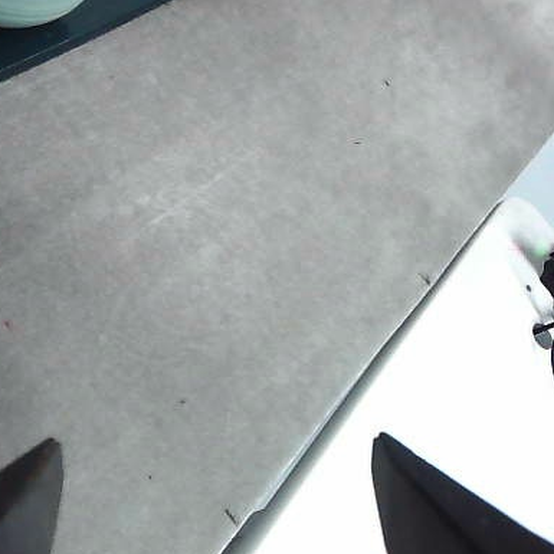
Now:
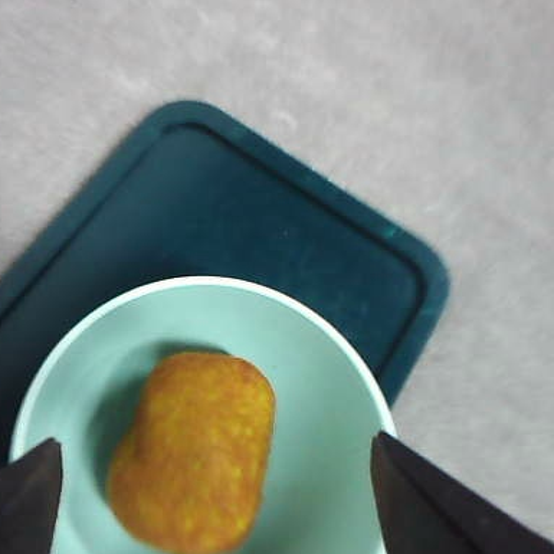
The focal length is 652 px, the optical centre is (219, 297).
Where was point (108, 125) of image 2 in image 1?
out of view
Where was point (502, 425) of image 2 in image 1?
[203, 64]
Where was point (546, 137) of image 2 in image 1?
out of view
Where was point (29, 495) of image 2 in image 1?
on the gripper
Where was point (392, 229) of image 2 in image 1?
out of view
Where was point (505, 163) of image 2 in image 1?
out of view
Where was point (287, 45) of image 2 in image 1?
out of view
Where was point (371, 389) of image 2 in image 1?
out of view
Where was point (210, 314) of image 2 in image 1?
out of view
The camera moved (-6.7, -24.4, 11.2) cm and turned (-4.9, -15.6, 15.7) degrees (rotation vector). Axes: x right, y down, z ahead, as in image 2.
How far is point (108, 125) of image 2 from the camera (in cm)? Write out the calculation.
Same point in image 1: out of view, so can't triangulate
Depth ≈ 31.0 cm
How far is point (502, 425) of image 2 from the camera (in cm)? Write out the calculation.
Same point in image 1: (203, 64)
Lens distortion: small
With the camera's turn undone = (203, 64) rotated by (4.9, 15.6, -15.7) degrees = (309, -16)
Parallax in y = -16 - 425 = -441 px
Pixels from centre = -16 - 297 = -313 px
Depth = (focal length * move down - pixels from centre * move ahead) / parallax = (652 * (-24.4) - (-313) * 11.2) / (-441) = (-15908.8 - (-3505.6)) / (-441) = -12403.2 / (-441) = 28.1 cm
